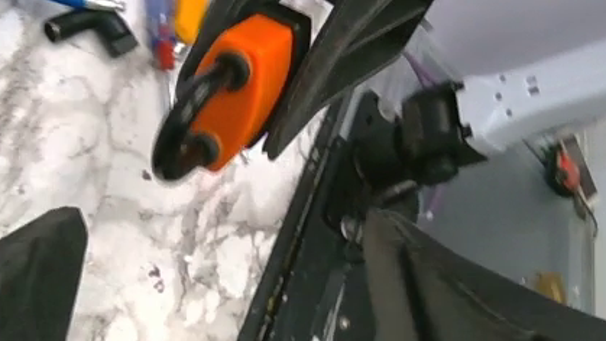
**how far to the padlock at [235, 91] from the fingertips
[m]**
I estimate 0.035 m.

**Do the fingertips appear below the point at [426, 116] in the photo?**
Yes.

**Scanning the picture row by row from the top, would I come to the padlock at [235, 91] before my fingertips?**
Yes.

